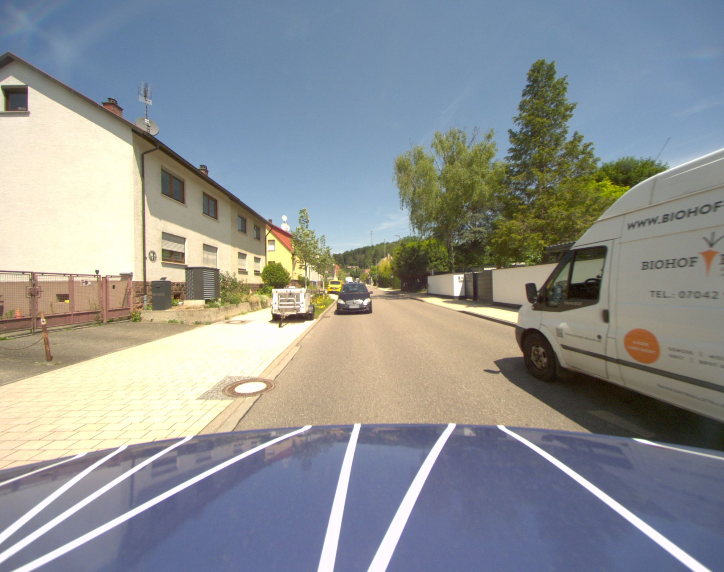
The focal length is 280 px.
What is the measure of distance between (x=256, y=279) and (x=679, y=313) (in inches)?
949

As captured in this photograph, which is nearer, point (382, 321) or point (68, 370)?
point (68, 370)

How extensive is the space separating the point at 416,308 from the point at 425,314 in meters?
2.42

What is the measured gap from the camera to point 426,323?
10578 millimetres

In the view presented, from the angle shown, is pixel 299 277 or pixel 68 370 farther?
pixel 299 277

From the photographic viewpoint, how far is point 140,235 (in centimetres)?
1073

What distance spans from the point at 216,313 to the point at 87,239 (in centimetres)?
532

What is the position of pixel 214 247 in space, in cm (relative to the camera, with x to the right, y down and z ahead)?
(-874, -228, 1646)

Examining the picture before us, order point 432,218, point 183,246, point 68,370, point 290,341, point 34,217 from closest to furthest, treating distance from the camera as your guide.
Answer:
point 68,370 < point 290,341 < point 34,217 < point 183,246 < point 432,218

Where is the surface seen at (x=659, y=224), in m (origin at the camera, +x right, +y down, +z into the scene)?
(2.72, -0.57, 2.60)

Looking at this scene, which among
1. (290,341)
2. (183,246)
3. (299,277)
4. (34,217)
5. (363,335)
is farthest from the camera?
(299,277)

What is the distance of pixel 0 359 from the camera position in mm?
5685

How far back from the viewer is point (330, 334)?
9.29m

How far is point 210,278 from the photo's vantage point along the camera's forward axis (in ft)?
41.0

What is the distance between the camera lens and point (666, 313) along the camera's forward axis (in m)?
2.45

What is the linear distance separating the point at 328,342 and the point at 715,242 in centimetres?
708

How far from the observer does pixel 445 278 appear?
21.6 meters

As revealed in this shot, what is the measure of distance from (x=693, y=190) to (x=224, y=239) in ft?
63.5

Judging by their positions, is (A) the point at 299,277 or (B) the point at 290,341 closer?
(B) the point at 290,341

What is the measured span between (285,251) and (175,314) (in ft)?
88.2

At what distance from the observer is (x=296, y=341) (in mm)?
8135

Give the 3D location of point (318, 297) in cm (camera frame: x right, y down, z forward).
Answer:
(-302, 81, 1945)

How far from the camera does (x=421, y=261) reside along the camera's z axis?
30694mm
